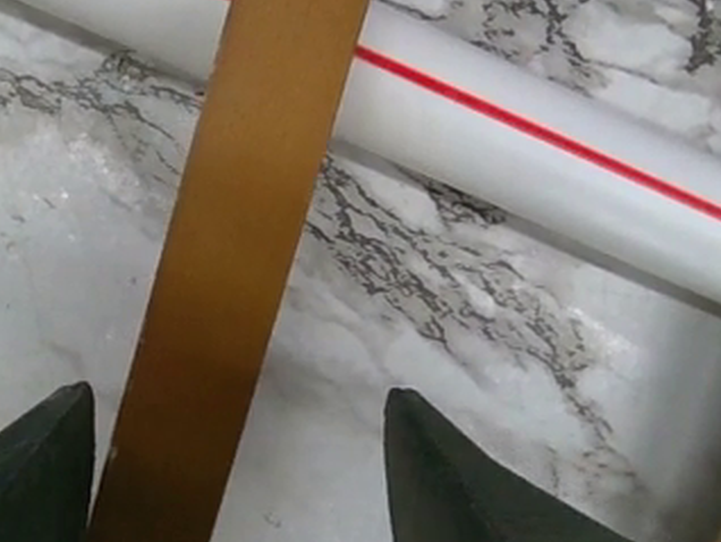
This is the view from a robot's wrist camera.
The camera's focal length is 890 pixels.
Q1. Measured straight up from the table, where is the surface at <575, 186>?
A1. 2.5 centimeters.

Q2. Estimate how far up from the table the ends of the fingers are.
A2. 3.2 centimeters.

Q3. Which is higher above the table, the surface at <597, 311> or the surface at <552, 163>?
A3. The surface at <552, 163>.

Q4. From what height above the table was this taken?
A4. 17.9 centimeters.

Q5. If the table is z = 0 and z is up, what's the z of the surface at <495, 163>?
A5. 2.4 centimeters.

